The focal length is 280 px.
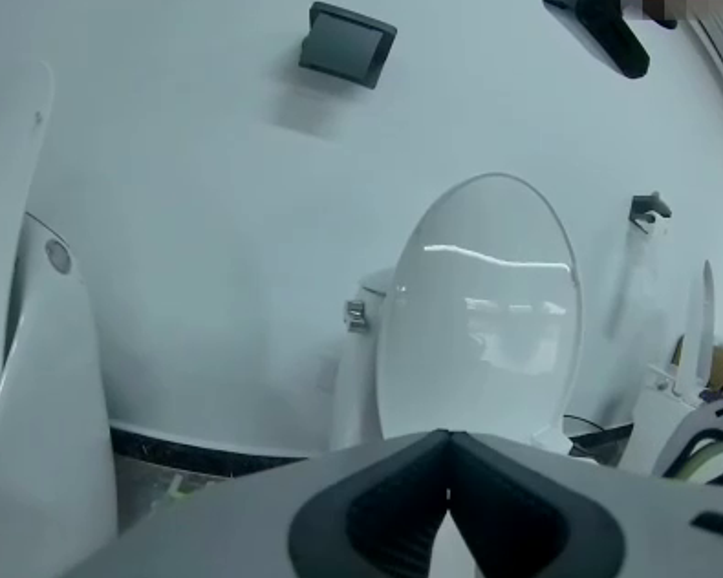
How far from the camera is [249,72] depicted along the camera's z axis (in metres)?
0.514

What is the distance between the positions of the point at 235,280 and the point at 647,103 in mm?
1521

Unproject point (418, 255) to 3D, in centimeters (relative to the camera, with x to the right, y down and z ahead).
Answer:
(6.9, -4.2, 33.5)

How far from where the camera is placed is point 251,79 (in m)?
0.518

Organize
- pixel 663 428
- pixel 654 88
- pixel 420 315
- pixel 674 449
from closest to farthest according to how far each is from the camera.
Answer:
1. pixel 674 449
2. pixel 420 315
3. pixel 663 428
4. pixel 654 88

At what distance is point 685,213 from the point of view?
2.331ft

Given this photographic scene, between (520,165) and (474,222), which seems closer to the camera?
(474,222)

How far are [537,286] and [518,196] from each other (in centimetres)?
14.7

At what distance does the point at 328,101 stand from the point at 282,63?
136 millimetres

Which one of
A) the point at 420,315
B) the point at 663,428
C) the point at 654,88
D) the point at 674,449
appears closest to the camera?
the point at 674,449

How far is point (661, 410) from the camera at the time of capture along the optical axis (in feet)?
1.770

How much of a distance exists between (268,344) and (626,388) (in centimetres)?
146.9

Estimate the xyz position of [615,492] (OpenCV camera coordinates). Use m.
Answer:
(0.058, 0.051, 0.038)

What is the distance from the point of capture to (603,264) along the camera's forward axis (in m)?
0.697

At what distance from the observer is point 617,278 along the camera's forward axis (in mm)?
716

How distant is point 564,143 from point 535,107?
0.466 feet

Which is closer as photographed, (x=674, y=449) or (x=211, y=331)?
(x=674, y=449)

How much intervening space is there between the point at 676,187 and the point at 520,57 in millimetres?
982

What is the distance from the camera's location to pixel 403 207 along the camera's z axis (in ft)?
1.968

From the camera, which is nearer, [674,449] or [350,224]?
[674,449]

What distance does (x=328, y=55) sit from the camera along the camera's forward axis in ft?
1.463

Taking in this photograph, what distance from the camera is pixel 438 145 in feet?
1.899

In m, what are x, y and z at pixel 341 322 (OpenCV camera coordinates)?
(-0.046, 0.076, 0.634)
